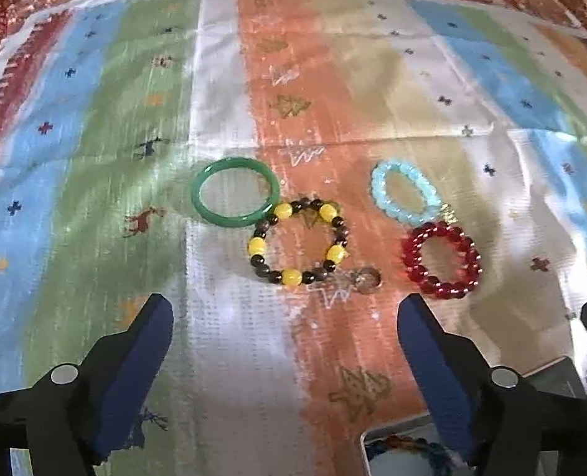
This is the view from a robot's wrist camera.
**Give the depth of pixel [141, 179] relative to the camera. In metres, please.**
0.314 metres

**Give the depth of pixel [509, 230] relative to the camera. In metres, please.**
0.315 metres

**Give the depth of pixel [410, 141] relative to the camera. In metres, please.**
0.369 metres

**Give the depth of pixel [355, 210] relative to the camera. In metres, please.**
0.318 metres

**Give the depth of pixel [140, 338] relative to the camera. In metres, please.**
0.096 metres

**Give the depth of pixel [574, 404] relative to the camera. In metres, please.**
0.068 metres

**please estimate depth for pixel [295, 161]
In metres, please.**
0.343 metres

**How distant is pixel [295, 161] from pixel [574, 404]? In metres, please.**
0.304 metres

